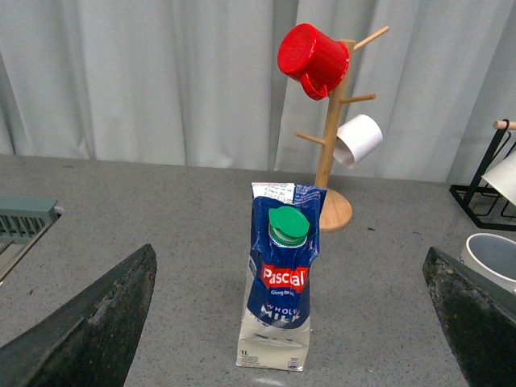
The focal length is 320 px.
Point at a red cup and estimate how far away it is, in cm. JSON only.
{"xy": [314, 60], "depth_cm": 39.3}
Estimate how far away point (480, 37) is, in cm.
55.6
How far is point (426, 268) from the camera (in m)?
0.099
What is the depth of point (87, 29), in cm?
57.8
